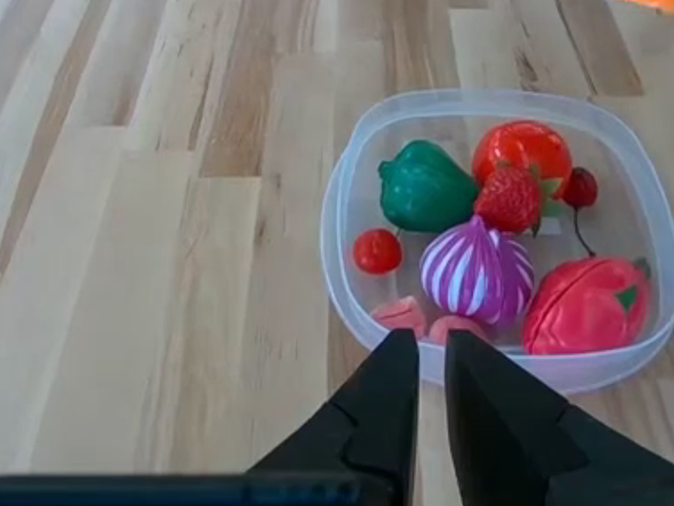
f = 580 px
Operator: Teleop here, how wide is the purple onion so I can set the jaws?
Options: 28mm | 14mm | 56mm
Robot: 56mm
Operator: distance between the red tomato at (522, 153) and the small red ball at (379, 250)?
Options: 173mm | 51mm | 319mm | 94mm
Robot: 94mm
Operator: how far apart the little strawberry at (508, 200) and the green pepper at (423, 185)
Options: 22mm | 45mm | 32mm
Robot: 45mm
